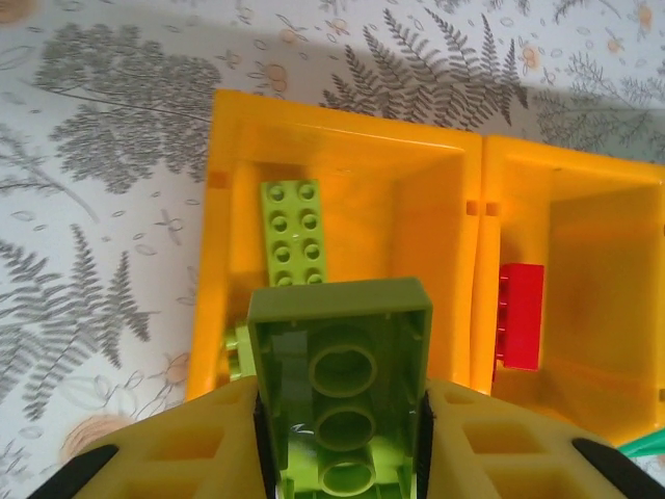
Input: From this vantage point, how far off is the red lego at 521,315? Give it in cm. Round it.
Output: 24
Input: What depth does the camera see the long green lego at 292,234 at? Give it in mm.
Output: 216
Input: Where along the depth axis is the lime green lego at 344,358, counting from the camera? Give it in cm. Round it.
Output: 8
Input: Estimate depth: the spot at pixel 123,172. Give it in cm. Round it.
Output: 22
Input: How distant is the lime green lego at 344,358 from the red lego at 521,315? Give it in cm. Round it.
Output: 20
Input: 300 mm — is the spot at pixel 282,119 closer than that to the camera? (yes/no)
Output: Yes.
